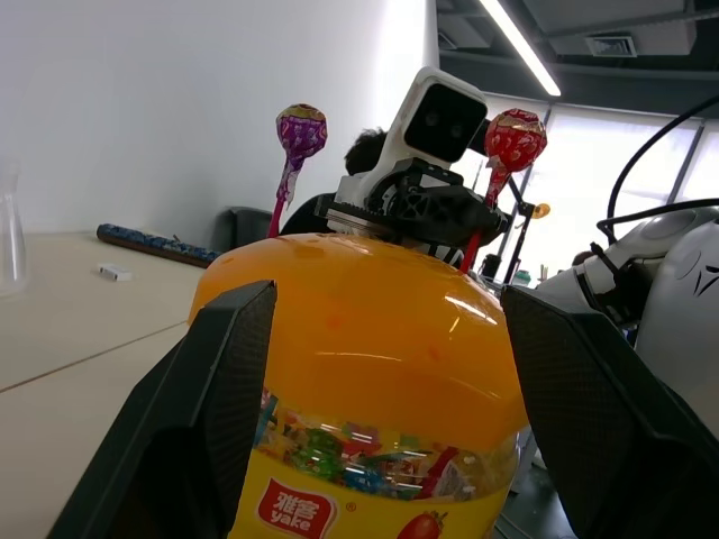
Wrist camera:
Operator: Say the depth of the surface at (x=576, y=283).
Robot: ~36.8 cm
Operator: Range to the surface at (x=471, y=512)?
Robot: ~13.9 cm
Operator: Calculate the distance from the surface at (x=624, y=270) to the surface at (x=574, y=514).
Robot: ~31.1 cm
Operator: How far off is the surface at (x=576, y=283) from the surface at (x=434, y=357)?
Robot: ~29.6 cm
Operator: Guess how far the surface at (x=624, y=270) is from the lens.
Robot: ~33.1 cm
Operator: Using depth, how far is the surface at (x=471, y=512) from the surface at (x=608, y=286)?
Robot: ~26.6 cm
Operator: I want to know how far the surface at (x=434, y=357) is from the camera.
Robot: ~12.3 cm
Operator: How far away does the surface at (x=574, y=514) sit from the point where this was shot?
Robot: ~7.2 cm
